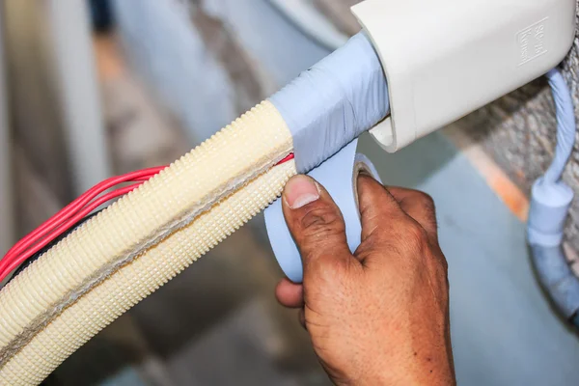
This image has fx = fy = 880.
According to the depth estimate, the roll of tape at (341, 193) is 42 centimetres from the camera.
